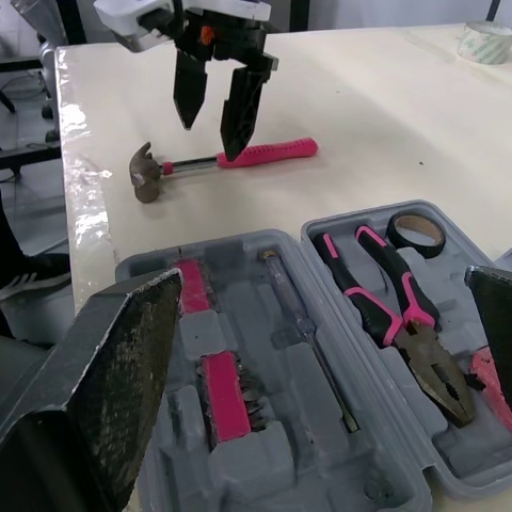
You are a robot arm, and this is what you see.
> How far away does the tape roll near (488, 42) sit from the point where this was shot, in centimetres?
approximately 64.8cm
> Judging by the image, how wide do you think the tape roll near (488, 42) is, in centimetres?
approximately 7.5cm
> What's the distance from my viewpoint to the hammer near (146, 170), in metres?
approximately 0.370m
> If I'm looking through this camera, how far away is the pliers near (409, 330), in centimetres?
approximately 25.6cm
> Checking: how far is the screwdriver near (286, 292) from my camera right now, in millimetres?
approximately 275mm
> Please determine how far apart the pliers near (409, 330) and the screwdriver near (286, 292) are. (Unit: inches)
approximately 3.2in
